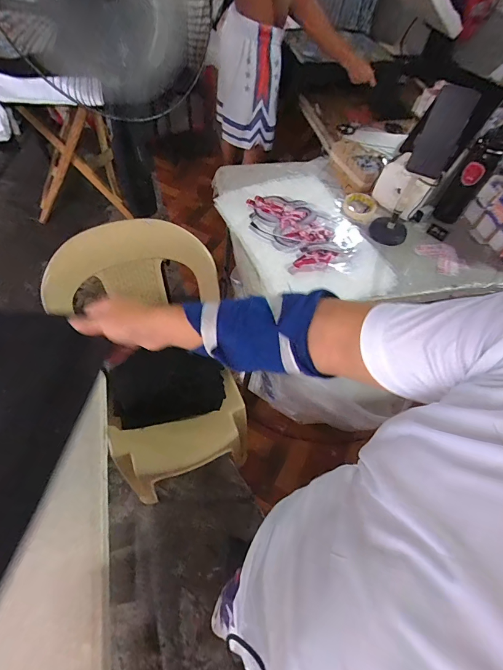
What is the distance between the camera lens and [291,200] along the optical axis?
1.124 metres

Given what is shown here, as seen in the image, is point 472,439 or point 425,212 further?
point 425,212

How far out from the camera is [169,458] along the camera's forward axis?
3.274ft

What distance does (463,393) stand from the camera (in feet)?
0.860

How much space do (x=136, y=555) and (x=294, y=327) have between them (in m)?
1.275

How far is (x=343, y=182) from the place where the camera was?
117.0 centimetres

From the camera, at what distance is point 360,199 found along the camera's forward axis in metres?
1.144

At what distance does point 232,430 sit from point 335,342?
0.736m

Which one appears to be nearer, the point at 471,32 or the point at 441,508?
the point at 441,508

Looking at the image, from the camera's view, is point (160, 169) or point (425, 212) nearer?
point (425, 212)

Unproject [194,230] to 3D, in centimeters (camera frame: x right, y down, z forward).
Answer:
(-36.0, -66.3, 220.6)

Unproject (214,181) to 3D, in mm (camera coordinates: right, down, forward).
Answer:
(-130, -543, 1235)

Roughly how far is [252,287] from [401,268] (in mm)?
443

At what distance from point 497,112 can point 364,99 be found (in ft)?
2.320

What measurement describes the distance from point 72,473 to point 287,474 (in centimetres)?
106.8

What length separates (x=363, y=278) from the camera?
3.174 feet

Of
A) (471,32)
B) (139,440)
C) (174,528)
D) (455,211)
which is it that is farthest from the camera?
(471,32)

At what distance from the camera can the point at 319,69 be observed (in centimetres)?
147.3

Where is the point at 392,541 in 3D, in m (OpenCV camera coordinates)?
(0.095, 0.138, 0.234)

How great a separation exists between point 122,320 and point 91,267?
0.542 metres

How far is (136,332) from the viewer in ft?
1.516

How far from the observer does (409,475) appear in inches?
10.08

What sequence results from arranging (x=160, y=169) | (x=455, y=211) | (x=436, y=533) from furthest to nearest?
(x=160, y=169) → (x=455, y=211) → (x=436, y=533)
